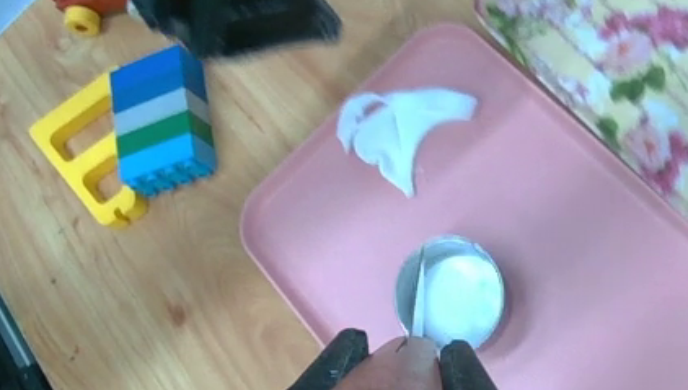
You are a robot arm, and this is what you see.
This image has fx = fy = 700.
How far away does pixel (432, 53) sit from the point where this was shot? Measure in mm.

506 mm

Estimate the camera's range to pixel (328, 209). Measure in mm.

503 mm

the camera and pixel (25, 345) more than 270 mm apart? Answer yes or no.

yes

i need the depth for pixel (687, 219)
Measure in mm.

402 mm

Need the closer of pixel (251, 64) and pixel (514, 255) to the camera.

pixel (514, 255)

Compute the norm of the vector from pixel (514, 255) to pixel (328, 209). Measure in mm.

138 mm

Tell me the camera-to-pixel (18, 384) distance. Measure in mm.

555 mm

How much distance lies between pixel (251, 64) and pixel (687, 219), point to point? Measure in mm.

345 mm

